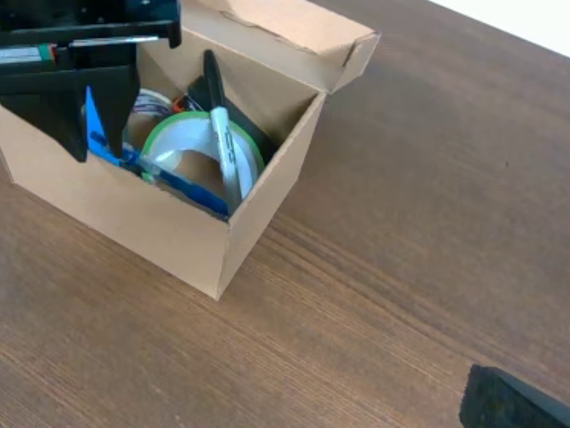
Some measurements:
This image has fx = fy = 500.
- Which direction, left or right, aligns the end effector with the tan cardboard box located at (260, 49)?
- right
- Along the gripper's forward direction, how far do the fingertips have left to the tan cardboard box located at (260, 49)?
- ~32.6 centimetres
